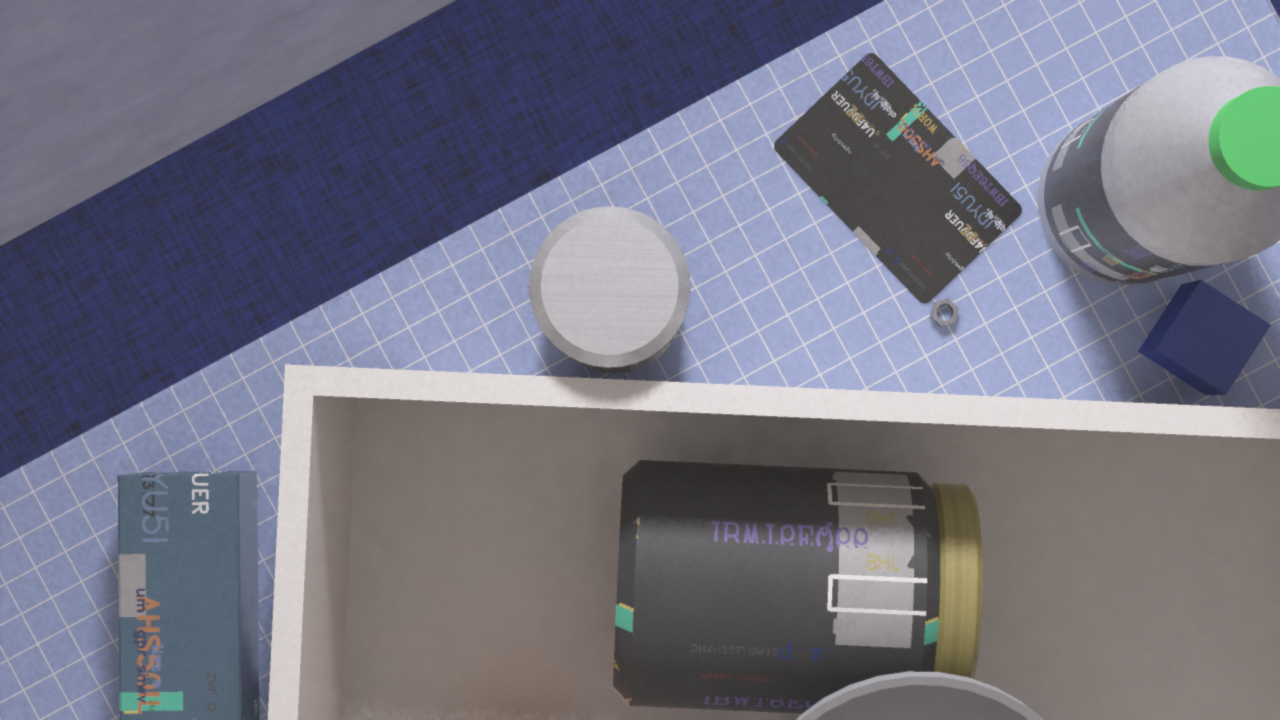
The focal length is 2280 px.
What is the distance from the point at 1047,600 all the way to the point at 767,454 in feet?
0.397

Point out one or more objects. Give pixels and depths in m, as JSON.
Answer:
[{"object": "card", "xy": [897, 178], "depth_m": 0.878}, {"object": "bottle", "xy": [1169, 175], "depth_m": 0.714}]

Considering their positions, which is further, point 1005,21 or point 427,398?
point 1005,21

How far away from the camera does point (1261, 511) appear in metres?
0.873

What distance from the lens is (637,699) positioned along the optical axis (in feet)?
2.649

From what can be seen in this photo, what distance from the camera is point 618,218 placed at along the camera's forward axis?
2.442 ft

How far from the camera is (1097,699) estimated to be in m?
0.872

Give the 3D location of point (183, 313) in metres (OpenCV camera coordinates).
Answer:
(-0.352, -0.036, 1.755)

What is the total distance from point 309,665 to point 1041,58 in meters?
0.362

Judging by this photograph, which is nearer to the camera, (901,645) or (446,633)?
(901,645)

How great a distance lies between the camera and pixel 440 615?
2.862 feet

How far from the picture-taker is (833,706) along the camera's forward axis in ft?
2.431

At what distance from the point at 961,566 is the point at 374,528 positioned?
22.9 cm

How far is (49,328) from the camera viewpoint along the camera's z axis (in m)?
1.754

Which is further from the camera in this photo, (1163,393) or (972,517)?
(1163,393)

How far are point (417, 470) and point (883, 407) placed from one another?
0.672ft

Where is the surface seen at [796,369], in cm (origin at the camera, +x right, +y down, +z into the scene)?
(6.0, 0.4, 87.7)

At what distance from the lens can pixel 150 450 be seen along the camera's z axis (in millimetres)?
877
